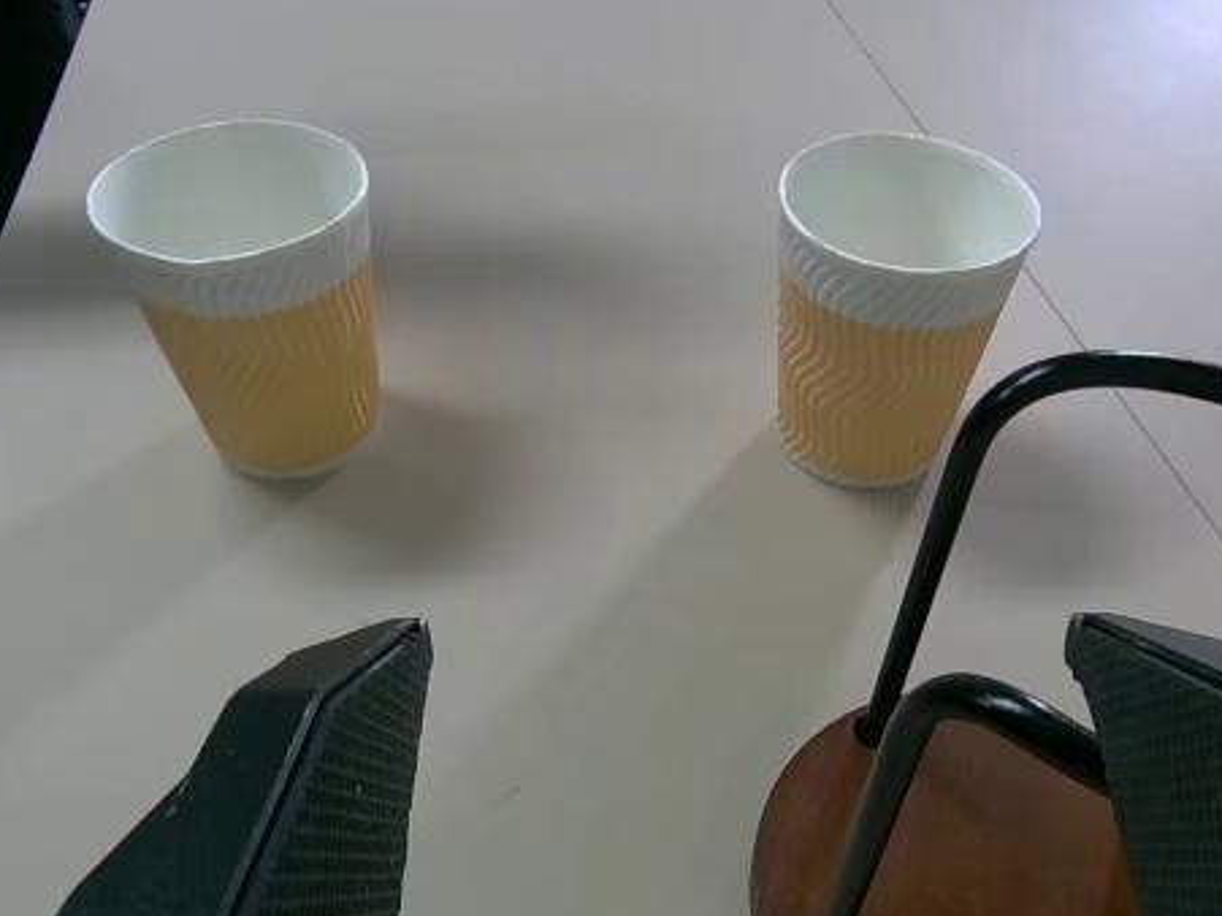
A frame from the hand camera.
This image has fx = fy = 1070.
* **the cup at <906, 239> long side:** 103 mm
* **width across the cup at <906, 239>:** 61 mm
